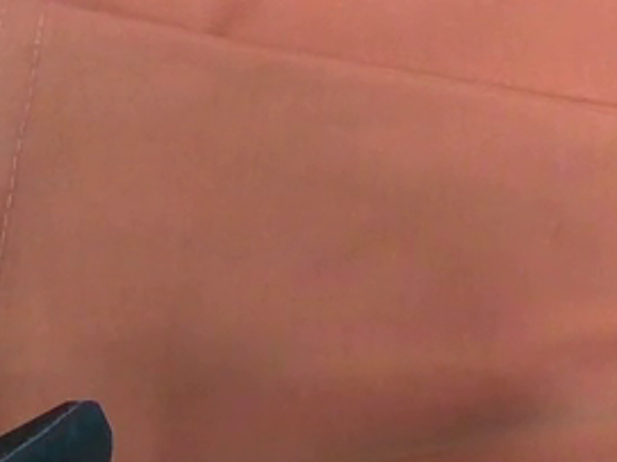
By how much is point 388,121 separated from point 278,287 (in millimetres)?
40

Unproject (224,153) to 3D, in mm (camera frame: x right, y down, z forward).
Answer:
(-16, -15, 178)

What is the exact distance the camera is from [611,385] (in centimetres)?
18.8

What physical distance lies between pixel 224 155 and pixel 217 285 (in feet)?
0.085

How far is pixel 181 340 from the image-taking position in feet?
0.600

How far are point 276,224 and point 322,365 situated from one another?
1.21 inches

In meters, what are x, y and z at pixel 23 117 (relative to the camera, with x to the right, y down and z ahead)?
(-0.053, -0.021, 0.176)

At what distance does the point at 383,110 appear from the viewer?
0.178 meters

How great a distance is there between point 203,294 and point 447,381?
54 millimetres

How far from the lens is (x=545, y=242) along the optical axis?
0.600 ft

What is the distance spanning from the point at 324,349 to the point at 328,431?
0.058 ft

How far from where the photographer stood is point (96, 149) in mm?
177

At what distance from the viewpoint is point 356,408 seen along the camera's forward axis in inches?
7.31

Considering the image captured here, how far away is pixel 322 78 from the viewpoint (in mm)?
177

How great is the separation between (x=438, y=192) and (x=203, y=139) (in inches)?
1.88

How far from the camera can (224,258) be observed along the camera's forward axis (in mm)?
181

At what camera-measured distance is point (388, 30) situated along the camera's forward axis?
0.177 metres

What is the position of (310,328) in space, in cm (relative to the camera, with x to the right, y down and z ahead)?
(0.1, 2.0, 18.3)
